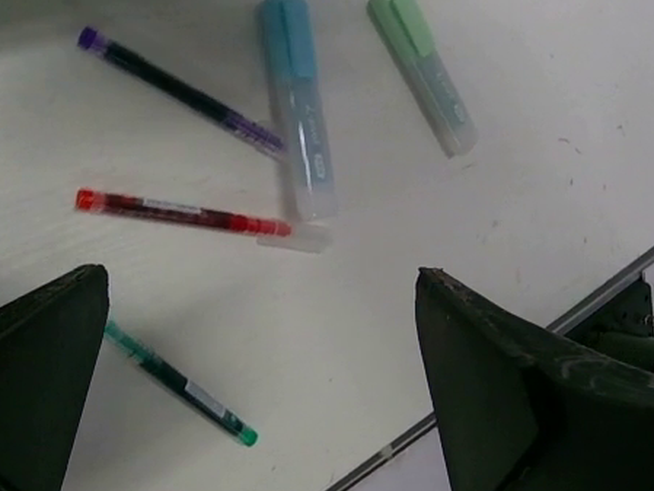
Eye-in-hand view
Input: Depth to pixel <443, 484>, please. [meters]
Output: 0.425 m
Input: Is it pixel <593, 281> or pixel <528, 209> that's farther from the camera?
Output: Pixel <593, 281>
Input: Estimate the distance between the camera and pixel <225, 281>. [meters]
Output: 0.298 m
